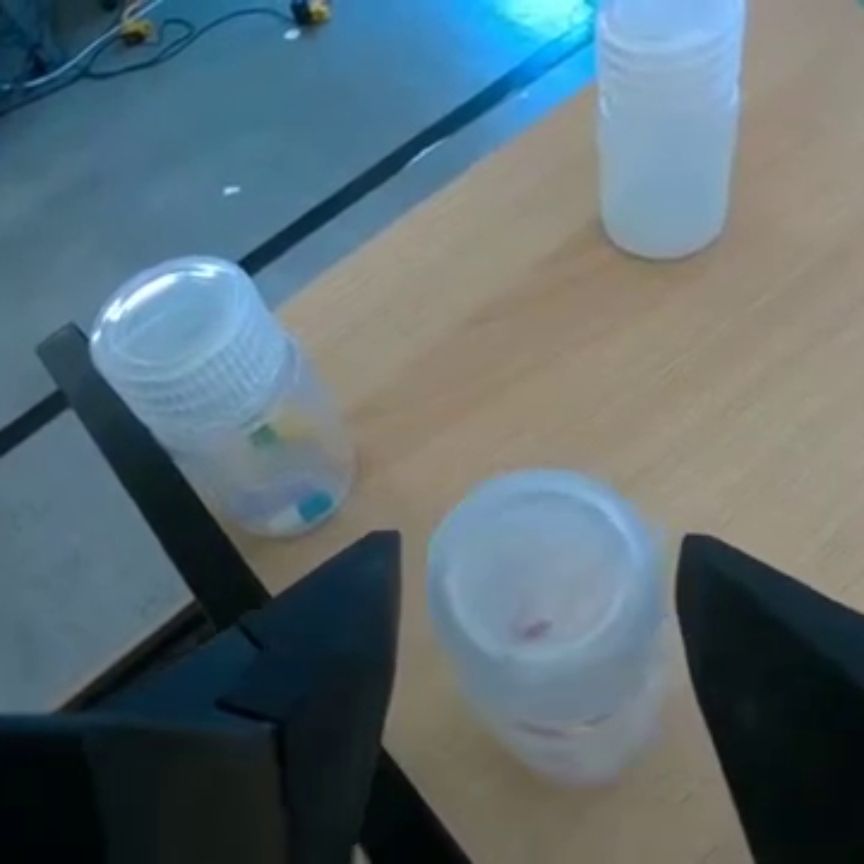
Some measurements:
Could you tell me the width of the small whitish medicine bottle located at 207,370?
3.2 cm
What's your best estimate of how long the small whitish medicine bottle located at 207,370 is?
6.7 cm
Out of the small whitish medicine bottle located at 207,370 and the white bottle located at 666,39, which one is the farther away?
the white bottle
